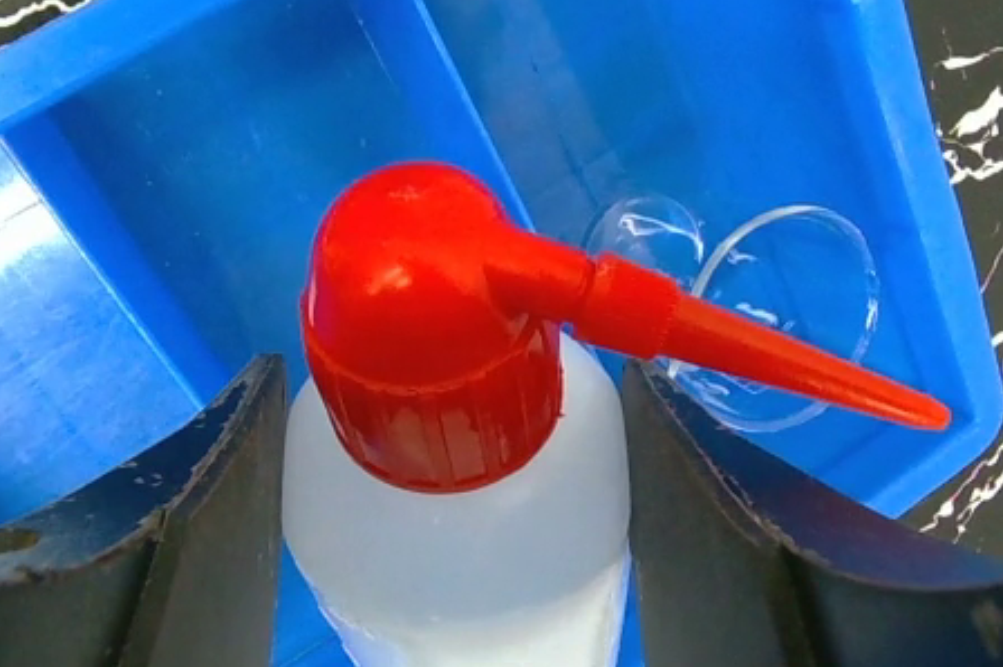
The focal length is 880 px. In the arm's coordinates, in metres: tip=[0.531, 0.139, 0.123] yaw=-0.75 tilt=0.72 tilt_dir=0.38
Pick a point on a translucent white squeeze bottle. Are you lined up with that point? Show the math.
Translucent white squeeze bottle: at (457, 484)
Where the gripper would land if lowered straight down: (459, 374)
Offset right in the picture ≈ -0.010 m
Offset up in the picture ≈ -0.005 m
Picture right, in the arm's axes = (cos(yaw), sin(yaw)) = (cos(-0.75), sin(-0.75)) = (0.732, -0.682)
Picture up, in the arm's axes = (-sin(yaw), cos(yaw)) = (0.682, 0.732)
Move = offset right × picture right + offset up × picture up = -0.010 × (0.732, -0.682) + (-0.005) × (0.682, 0.732) = (-0.011, 0.003) m
Goal = tip + move = (0.531, 0.139) + (-0.011, 0.003) = (0.520, 0.142) m
Length of the move = √((-0.011)² + 0.003²) = 0.011 m
Lined up (within 0.02 m)? 0.011 < 0.02, so yes
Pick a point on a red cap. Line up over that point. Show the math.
Red cap: at (433, 305)
Where the gripper would land if lowered straight down: (459, 374)
Offset right in the picture ≈ -0.018 m
Offset up in the picture ≈ 0.025 m
Picture right, in the arm's axes = (cos(yaw), sin(yaw)) = (cos(-0.75), sin(-0.75)) = (0.732, -0.682)
Picture up, in the arm's axes = (-sin(yaw), cos(yaw)) = (0.682, 0.732)
Move = offset right × picture right + offset up × picture up = -0.018 × (0.732, -0.682) + 0.025 × (0.682, 0.732) = (0.004, 0.031) m
Goal = tip + move = (0.531, 0.139) + (0.004, 0.031) = (0.535, 0.170) m
Length of the move = √(0.004² + 0.031²) = 0.031 m
Lined up before the move (within 0.02 m)? 0.031 ≥ 0.02, so no
